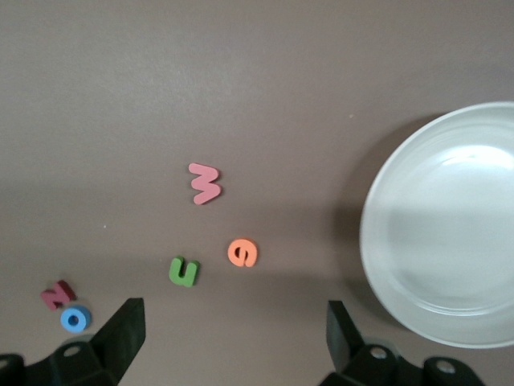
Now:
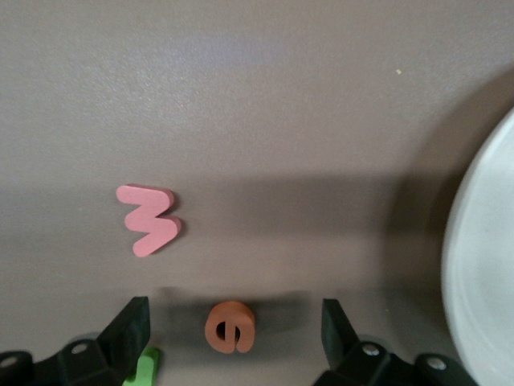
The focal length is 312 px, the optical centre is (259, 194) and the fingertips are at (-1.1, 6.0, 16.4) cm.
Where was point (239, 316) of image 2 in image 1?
[249, 245]
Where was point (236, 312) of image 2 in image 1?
[247, 242]
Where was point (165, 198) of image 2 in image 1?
[215, 172]
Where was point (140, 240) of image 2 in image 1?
[197, 195]
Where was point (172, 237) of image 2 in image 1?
[215, 195]
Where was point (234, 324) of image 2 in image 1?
[245, 249]
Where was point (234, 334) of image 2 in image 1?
[245, 255]
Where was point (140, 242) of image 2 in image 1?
[198, 196]
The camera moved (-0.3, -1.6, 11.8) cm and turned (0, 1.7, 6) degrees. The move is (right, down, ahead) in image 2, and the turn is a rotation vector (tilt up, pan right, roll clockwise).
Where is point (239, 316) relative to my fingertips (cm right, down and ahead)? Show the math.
Match in image 1: (249, 245)
Lens distortion: small
With the camera's turn undone = (249, 245) rotated by (0, -1.7, -6) degrees = (245, 246)
Disparity in y = 246 − 316 = -70 px
Pixels from centre = 246 − 194 = 52 px
Depth = (focal length × move down − pixels from centre × move ahead) / disparity = (312 × (-1.6) − 52 × 11.8) / (-70) = (-499.2 − 613.6) / (-70) = -1112.8 / (-70) = 15.9 cm
Right of the camera = (x − centre x) × depth / focal length = (239 − 259) × 15.9 / 312 = -1.0 cm
Down from the camera = (y − centre y) × depth / focal length = (316 − 194) × 15.9 / 312 = 6.2 cm
Offset = (right, down, depth) − fingertips = (-1.0, 6.2, 15.9) − (-1.1, 6.0, 16.4) = (0.1, 0.2, -0.5) cm
Between the fingers? yes
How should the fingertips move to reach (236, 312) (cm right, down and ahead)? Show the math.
Match in image 1: (247, 242)
Lens distortion: small
With the camera's turn undone = (247, 242) rotated by (0, -1.7, -6) degrees = (243, 244)
Disparity in y = 244 − 312 = -68 px
Pixels from centre = 244 − 194 = 50 px
Depth = (focal length × move down − pixels from centre × move ahead) / disparity = (312 × (-1.6) − 50 × 11.8) / (-68) = (-499.2 − 590) / (-68) = -1089.2 / (-68) = 16.0 cm
Right of the camera = (x − centre x) × depth / focal length = (236 − 259) × 16.0 / 312 = -1.2 cm
Down from the camera = (y − centre y) × depth / focal length = (312 − 194) × 16.0 / 312 = 6.1 cm
Offset = (right, down, depth) − fingertips = (-1.2, 6.1, 16.0) − (-1.1, 6.0, 16.4) = (-0.1, 0.1, -0.4) cm
Between the fingers? yes
